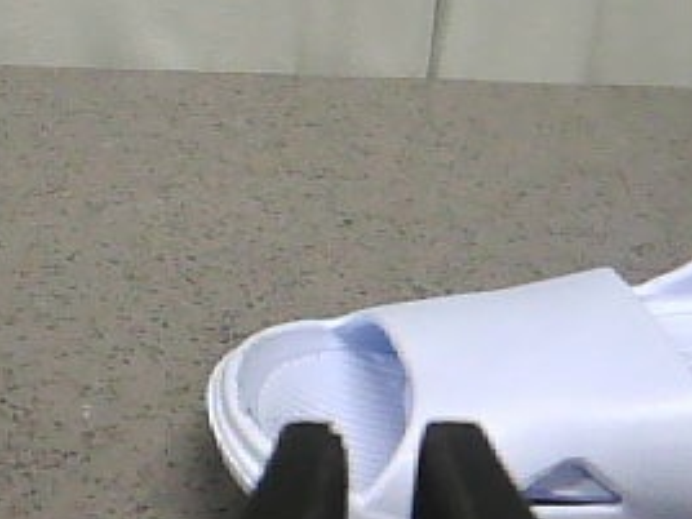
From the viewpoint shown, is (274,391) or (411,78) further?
(411,78)

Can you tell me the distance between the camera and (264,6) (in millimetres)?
625

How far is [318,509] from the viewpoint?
0.312 feet

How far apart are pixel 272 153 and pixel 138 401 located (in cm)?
18.8

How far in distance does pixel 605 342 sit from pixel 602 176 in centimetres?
25.5

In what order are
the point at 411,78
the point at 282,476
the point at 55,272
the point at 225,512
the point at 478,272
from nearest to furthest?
1. the point at 282,476
2. the point at 225,512
3. the point at 55,272
4. the point at 478,272
5. the point at 411,78

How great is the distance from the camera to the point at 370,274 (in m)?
0.476

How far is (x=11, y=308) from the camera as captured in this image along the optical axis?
424 millimetres

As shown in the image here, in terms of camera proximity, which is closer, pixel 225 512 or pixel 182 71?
pixel 225 512

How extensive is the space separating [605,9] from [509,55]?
61 millimetres

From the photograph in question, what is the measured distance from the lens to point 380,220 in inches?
20.23

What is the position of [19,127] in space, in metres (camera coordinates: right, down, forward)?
(-0.138, -0.056, 0.540)

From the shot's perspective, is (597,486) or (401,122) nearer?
(597,486)

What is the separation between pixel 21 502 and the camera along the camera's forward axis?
1.136 ft

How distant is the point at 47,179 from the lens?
1.658 ft

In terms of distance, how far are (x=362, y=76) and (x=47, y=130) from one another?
0.180 m

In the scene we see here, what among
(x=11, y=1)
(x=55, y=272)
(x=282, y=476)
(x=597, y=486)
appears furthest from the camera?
(x=11, y=1)

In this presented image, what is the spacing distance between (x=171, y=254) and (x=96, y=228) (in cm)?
3.2

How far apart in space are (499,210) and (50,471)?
0.246 meters

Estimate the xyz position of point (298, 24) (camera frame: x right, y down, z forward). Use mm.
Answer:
(-24, -119, 636)

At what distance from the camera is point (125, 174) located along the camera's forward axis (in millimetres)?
517

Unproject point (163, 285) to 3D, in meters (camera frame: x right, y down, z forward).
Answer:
(-0.063, 0.009, 0.448)

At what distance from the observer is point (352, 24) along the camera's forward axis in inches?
25.35
